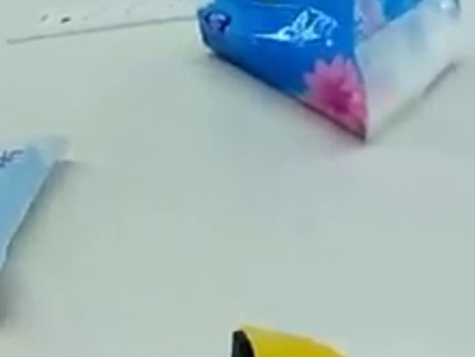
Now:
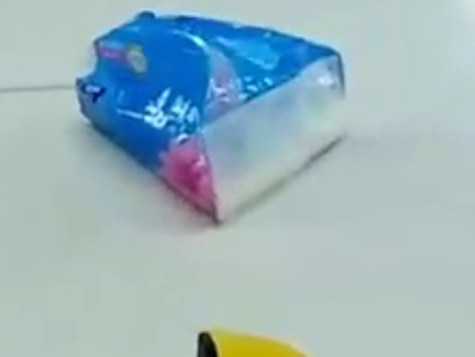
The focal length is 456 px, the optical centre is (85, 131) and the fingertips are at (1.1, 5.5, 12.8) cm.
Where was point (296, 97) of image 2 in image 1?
[422, 20]
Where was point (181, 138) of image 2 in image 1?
[329, 59]
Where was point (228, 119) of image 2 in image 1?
[375, 39]
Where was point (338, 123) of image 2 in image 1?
[452, 48]
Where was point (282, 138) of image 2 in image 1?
[417, 59]
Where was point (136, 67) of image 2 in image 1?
out of view
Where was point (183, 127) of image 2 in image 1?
[330, 49]
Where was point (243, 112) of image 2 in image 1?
[386, 33]
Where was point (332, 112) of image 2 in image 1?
[448, 37]
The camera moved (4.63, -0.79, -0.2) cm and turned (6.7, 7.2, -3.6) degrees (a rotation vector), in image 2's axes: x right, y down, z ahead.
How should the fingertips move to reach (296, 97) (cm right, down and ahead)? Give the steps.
Match in image 1: (422, 20)
Lens distortion: too large to triangulate
Estimated depth ≈ 20.3 cm
Right of the camera ≈ 10.2 cm
Down from the camera ≈ -1.7 cm
From the fingertips = (right, down, depth) - fingertips = (10.2, -1.7, 20.3) - (1.1, 5.5, 12.8) = (9.1, -7.2, 7.5) cm
Is that point where the fingertips would close? no
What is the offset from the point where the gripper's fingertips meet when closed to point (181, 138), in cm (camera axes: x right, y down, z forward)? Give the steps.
Match in image 1: (329, 59)
Lens distortion: too large to triangulate
Estimated depth ≈ 20.7 cm
Right of the camera = (x - centre x) × depth / focal length = (181 - 85) × 20.7 / 456 = 4.4 cm
Down from the camera = (y - centre y) × depth / focal length = (138 - 131) × 20.7 / 456 = 0.3 cm
From the fingertips = (right, down, depth) - fingertips = (4.4, 0.3, 20.7) - (1.1, 5.5, 12.8) = (3.3, -5.2, 7.9) cm
Is that point where the fingertips would close? no
